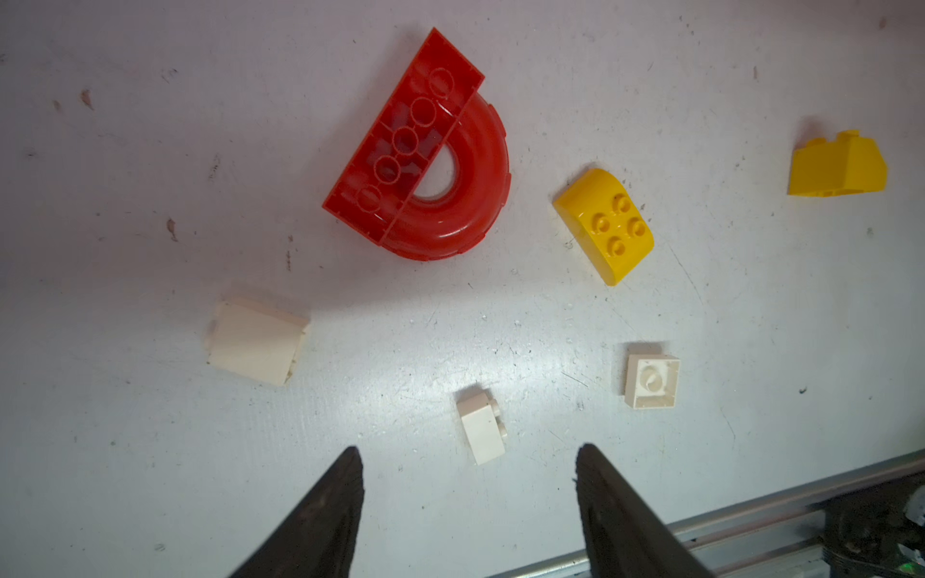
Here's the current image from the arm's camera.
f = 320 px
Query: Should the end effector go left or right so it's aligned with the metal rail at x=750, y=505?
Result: I'd say right.
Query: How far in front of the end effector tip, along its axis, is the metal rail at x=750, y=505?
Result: About 8.9 cm.
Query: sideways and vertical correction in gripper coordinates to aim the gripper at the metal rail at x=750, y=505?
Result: Move 22.3 cm right and 17.0 cm down.
